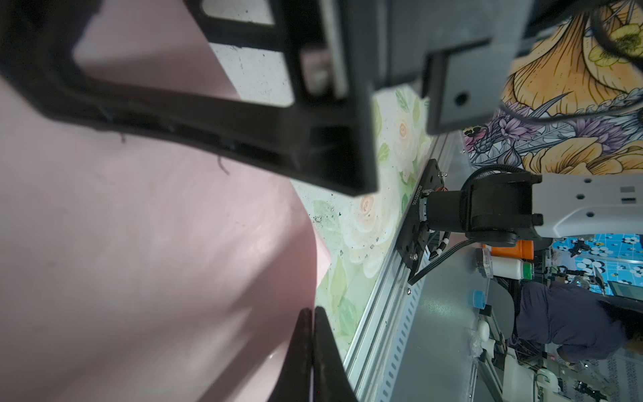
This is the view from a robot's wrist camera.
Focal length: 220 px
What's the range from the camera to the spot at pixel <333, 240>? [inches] 9.8
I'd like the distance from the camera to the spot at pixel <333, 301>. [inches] 9.7
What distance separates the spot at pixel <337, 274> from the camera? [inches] 9.9
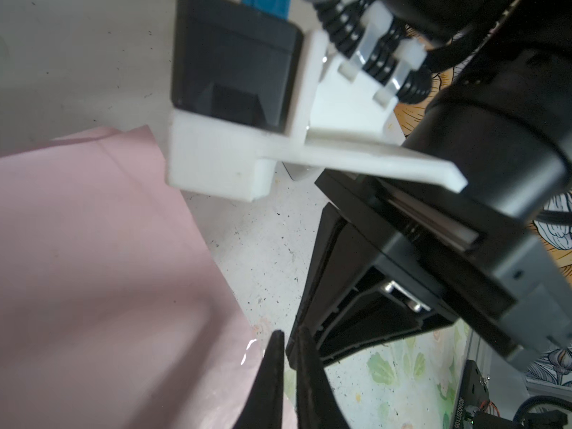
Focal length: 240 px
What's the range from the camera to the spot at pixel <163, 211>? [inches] 4.1
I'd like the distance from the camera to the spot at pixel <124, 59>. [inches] 7.4
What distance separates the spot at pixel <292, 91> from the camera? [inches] 2.5
